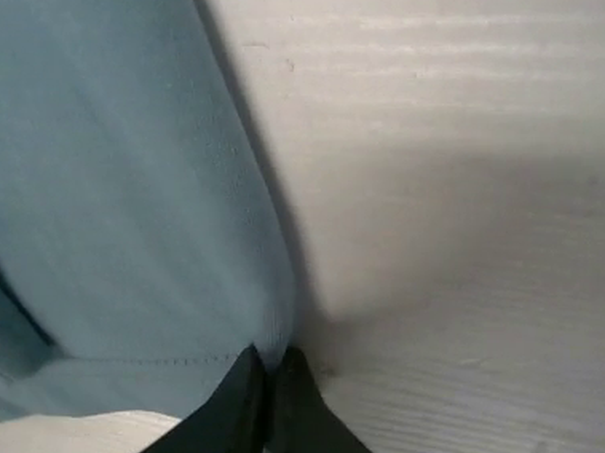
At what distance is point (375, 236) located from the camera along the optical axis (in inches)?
4.59

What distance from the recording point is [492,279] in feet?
0.363

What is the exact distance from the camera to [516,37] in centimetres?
8.8

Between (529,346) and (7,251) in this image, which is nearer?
(529,346)

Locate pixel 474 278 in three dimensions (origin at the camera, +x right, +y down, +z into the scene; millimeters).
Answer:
(31, 9, 112)

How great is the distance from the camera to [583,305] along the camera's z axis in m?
0.106

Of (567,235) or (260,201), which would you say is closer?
(567,235)

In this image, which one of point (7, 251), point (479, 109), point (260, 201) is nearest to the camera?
point (479, 109)

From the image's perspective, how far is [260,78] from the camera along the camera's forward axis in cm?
10.9

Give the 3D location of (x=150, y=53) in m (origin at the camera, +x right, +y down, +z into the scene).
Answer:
(-0.026, -0.030, 0.111)

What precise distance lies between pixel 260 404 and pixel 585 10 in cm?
7.4

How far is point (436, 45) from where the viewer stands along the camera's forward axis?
0.306 ft

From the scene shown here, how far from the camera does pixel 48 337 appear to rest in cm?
18.4

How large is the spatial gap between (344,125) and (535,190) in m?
0.033

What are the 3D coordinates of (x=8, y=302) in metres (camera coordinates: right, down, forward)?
(-0.084, 0.022, 0.178)

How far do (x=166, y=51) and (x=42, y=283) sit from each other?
88 millimetres

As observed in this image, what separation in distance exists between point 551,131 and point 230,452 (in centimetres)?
6.5

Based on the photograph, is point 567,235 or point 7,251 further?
point 7,251

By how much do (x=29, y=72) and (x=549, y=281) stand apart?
0.107m

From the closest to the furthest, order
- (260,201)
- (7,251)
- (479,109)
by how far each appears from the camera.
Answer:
(479,109), (260,201), (7,251)

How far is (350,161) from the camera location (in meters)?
0.110

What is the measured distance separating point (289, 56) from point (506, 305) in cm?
5.8

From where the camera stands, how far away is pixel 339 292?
0.128 m
